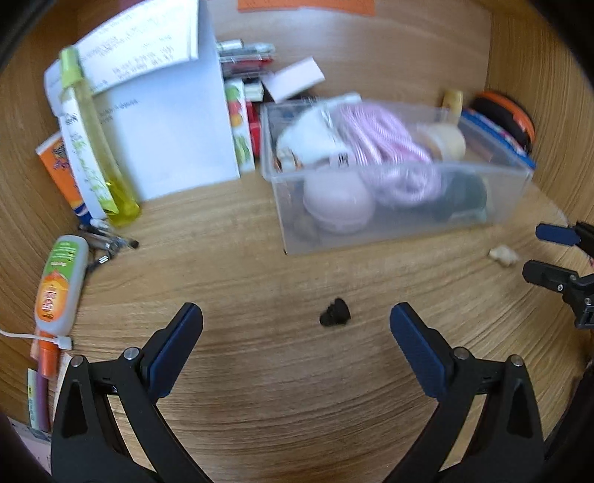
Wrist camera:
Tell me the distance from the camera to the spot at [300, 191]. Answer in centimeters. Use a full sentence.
The estimated depth of the spot at [300, 191] from the camera is 12.1 centimeters.

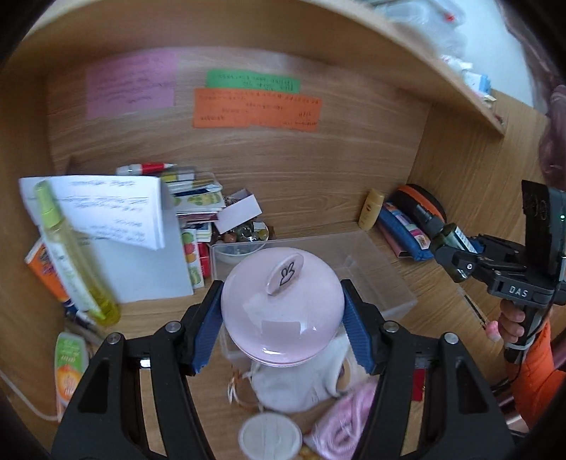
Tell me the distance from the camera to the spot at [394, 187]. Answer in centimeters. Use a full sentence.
The estimated depth of the spot at [394, 187] from the camera is 52.3 centimeters.

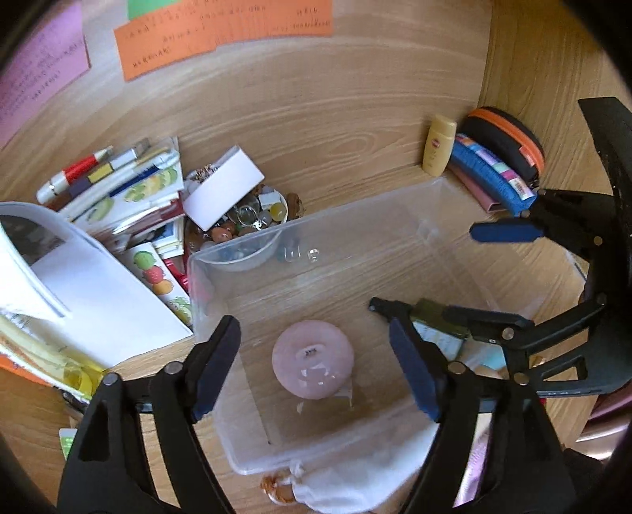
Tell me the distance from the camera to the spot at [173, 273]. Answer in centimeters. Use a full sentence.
The estimated depth of the spot at [173, 273] from the camera is 16.8 centimeters.

